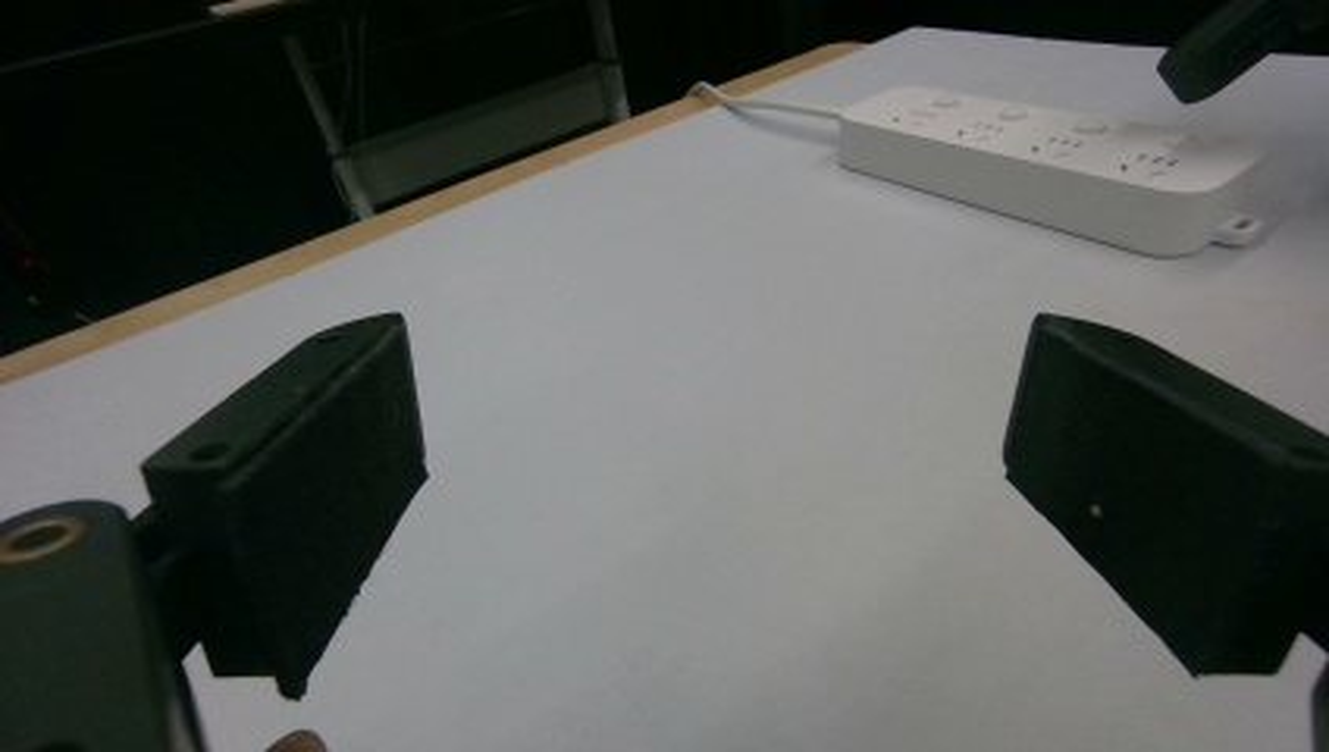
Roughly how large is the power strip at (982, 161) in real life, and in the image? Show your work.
Actual size ≈ 19.8 cm
Opposite edges: (840, 138), (1236, 204)
Size in pixels = √((1236 - 840)² + (204 - 138)²) = 401 px
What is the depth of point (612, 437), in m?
0.261
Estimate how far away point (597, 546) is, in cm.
22.0
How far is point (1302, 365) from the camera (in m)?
0.235
